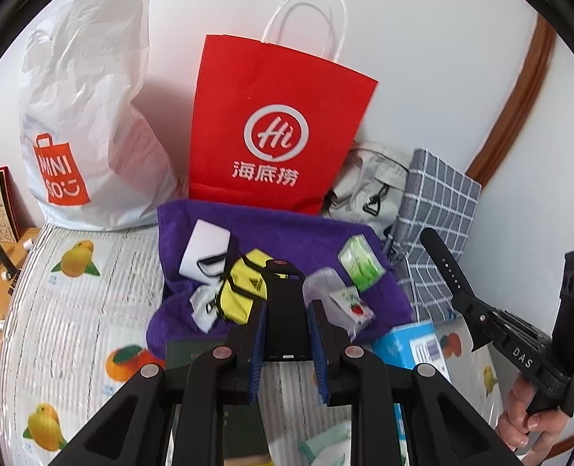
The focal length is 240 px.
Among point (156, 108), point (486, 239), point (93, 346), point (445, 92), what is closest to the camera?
point (93, 346)

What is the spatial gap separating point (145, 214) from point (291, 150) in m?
0.225

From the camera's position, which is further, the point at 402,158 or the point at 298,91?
the point at 402,158

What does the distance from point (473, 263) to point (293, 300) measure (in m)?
0.700

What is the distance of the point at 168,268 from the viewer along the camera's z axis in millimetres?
250

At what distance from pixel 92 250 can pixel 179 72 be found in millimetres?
305

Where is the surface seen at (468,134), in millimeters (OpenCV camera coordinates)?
(485, -273, 466)

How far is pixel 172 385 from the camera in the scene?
2.29 inches

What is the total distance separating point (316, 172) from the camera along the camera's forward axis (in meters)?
0.354

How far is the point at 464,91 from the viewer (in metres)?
0.371

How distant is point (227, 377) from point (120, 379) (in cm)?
22.3

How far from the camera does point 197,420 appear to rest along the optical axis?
0.041 meters

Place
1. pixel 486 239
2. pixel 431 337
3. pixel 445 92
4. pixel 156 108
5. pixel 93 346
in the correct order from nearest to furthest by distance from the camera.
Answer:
pixel 93 346 → pixel 431 337 → pixel 156 108 → pixel 445 92 → pixel 486 239

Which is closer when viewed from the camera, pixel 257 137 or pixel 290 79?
pixel 290 79

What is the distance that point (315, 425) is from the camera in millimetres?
206

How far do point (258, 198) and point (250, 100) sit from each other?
0.515ft

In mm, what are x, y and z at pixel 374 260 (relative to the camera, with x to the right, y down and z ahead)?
(132, 40, 341)

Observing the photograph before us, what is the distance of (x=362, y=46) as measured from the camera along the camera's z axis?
0.311 metres

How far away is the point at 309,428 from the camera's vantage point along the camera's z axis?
20.2cm

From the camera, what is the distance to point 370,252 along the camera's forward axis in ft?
1.144

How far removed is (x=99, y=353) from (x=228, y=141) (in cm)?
31.2

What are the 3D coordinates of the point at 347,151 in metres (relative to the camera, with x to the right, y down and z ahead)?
(0.090, -0.123, 0.336)
